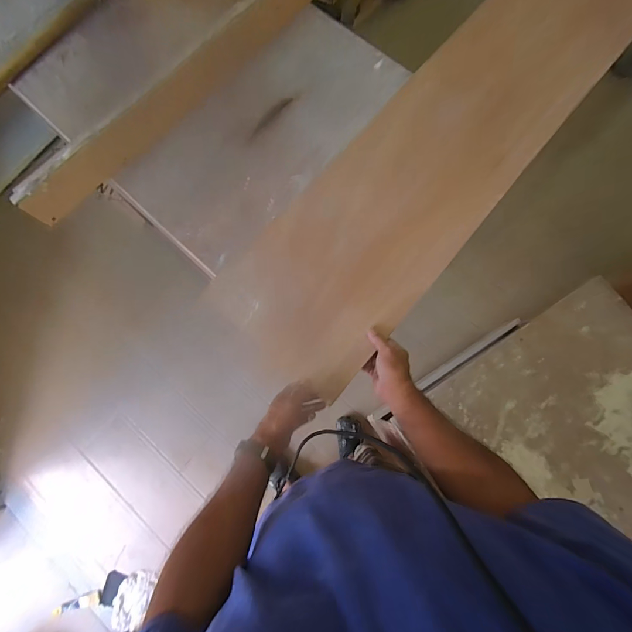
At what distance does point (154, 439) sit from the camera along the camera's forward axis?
130.3cm

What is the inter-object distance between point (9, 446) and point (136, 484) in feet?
1.64

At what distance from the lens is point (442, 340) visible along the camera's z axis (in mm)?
1484

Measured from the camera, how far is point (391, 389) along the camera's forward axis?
52.9 cm

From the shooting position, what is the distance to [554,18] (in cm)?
76.1

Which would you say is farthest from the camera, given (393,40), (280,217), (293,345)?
(393,40)

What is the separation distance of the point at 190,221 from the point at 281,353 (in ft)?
1.08

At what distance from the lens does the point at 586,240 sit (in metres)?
1.50

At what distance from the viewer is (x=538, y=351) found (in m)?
0.76

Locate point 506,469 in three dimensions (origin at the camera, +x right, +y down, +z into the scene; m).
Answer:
(0.223, 0.179, 0.407)

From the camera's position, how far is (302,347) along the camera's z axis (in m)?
0.61

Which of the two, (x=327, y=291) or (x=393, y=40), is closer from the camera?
(x=327, y=291)

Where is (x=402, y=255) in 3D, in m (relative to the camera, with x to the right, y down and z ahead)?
(0.155, -0.110, 0.623)

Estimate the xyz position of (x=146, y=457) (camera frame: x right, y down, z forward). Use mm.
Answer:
(-622, 521, 1280)

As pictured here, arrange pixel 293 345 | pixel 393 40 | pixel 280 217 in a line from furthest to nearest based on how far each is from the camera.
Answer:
pixel 393 40 → pixel 280 217 → pixel 293 345

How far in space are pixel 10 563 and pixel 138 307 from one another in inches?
38.98

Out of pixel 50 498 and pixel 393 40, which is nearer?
pixel 50 498

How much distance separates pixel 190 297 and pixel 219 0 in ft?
3.16

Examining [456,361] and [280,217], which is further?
[456,361]

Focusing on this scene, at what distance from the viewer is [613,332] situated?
2.521ft

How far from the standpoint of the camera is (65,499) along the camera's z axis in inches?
48.42

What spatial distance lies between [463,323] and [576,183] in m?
0.82

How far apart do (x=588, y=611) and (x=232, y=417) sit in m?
1.30
